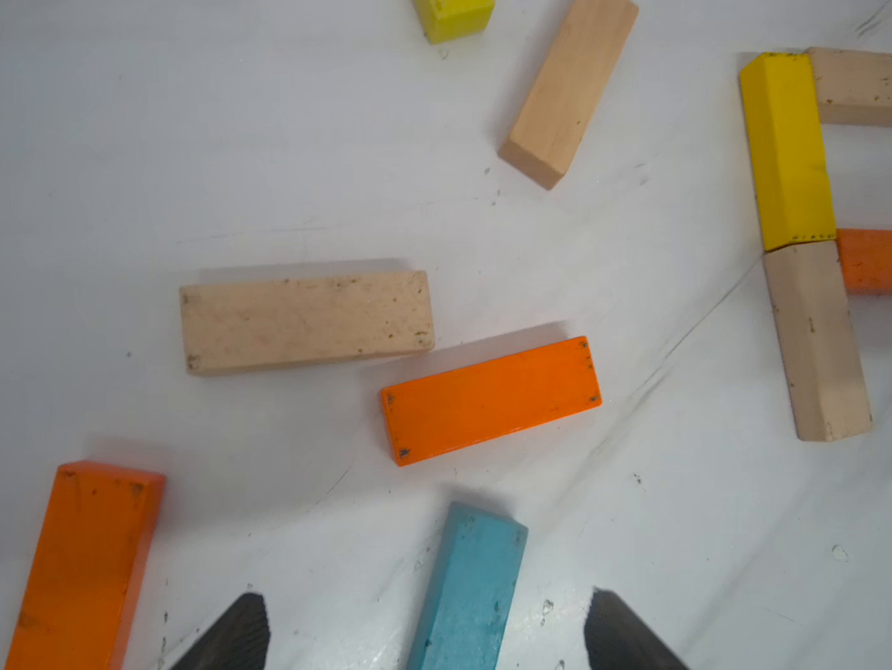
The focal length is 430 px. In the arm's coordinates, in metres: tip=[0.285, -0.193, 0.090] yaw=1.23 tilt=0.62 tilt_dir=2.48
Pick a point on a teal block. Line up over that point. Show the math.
Teal block: at (455, 638)
Spot straight below the gripper: (387, 534)
Offset right in the image ≈ 0.023 m
Offset up in the image ≈ -0.032 m
Image right, in the arm's axes = (cos(yaw), sin(yaw)) = (cos(1.23), sin(1.23)) = (0.334, 0.942)
Image up, in the arm's axes = (-sin(yaw), cos(yaw)) = (-0.942, 0.334)
Move = offset right × image right + offset up × image up = 0.023 × (0.334, 0.942) + (-0.032) × (-0.942, 0.334) = (0.038, 0.011) m
New position = tip + move = (0.285, -0.193) + (0.038, 0.011) = (0.323, -0.182) m
Distance to move = √(0.038² + 0.011²) = 0.040 m
Lined up before the move (within 0.02 m)? 0.040 ≥ 0.02, so no
